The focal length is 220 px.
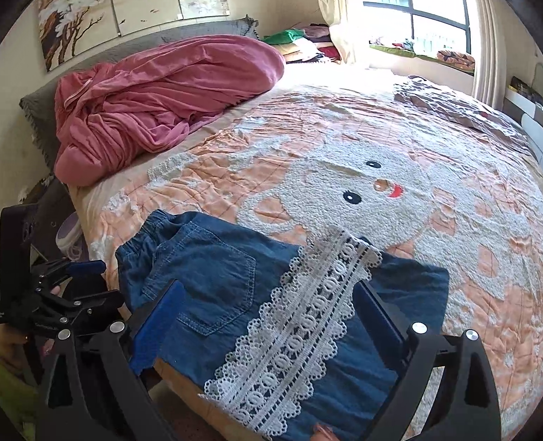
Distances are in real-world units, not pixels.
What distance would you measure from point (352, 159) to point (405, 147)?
152mm

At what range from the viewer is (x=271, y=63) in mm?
729

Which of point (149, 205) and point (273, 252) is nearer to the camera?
point (273, 252)

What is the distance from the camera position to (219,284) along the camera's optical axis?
20.7cm

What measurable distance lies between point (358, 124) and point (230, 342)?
0.553m

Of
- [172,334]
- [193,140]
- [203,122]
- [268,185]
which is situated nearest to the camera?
[172,334]

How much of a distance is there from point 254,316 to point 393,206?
240mm

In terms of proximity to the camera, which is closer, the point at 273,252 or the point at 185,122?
the point at 273,252

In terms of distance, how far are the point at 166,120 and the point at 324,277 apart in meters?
0.683

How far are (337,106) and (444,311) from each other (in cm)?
63.2

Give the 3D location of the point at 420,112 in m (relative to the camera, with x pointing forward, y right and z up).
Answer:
(0.545, 0.514, 0.374)

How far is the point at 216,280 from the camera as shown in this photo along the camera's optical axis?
0.210 m

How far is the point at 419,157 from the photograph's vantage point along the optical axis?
1.185 ft

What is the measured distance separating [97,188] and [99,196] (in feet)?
0.231

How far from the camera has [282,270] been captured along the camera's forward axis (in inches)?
8.36

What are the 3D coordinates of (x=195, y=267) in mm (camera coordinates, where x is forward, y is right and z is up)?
(212, -79, -49)

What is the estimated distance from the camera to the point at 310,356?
0.144 metres

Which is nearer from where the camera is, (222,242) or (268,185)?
(222,242)

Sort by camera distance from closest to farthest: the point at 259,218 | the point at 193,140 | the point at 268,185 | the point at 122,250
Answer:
1. the point at 122,250
2. the point at 259,218
3. the point at 268,185
4. the point at 193,140

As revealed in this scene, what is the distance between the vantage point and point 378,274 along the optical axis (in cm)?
18.6

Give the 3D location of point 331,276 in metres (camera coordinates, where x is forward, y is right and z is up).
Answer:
(0.183, 0.054, -0.050)

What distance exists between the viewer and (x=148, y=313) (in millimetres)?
77

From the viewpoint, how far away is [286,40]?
5.066ft
